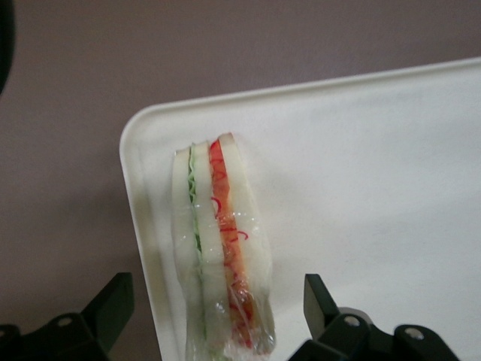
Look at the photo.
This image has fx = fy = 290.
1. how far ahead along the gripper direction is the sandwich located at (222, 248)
Approx. 0.6cm.
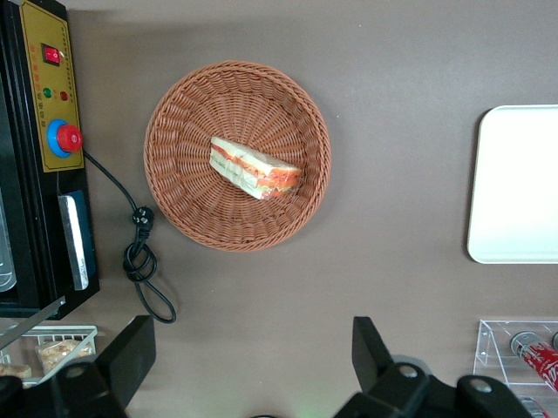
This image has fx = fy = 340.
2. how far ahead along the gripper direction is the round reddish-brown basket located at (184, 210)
Approx. 40.6cm.
